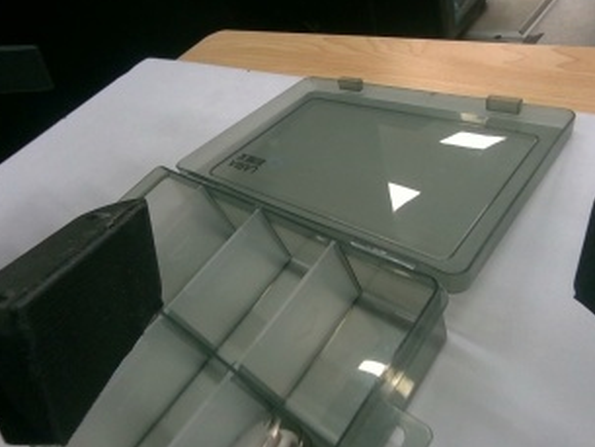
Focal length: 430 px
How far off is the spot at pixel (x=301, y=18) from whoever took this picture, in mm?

I'd say 1291 mm.

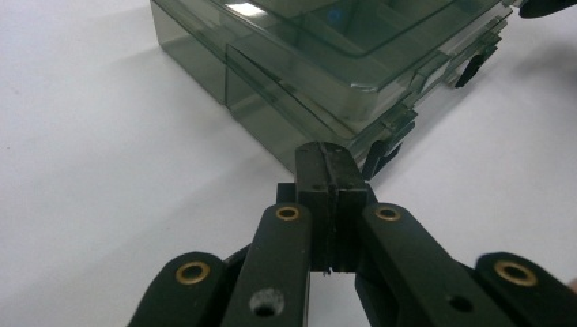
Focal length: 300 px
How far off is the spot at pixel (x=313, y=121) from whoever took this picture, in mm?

I'd say 100 mm.

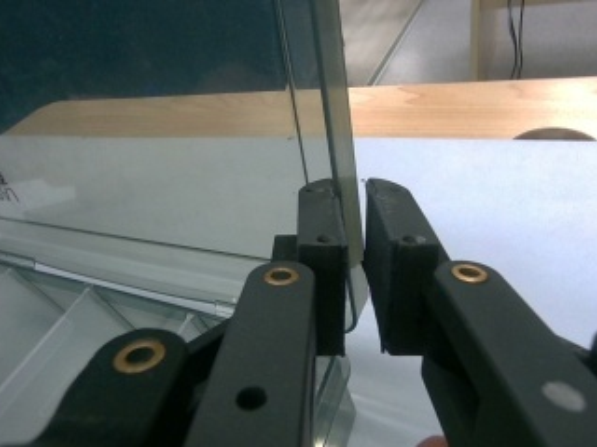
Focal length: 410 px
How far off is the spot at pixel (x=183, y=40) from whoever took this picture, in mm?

I'd say 103 mm.

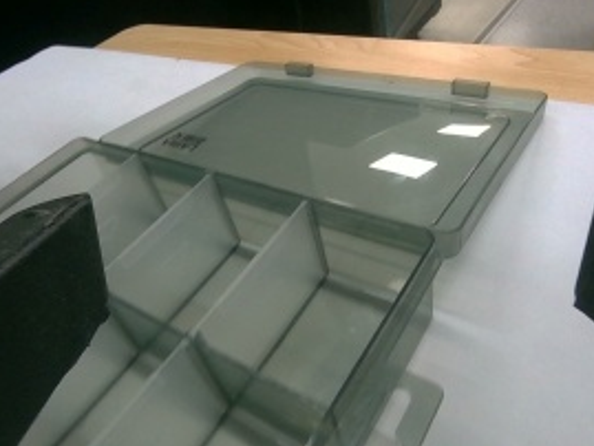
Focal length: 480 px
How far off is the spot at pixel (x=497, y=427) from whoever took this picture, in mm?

I'd say 144 mm.

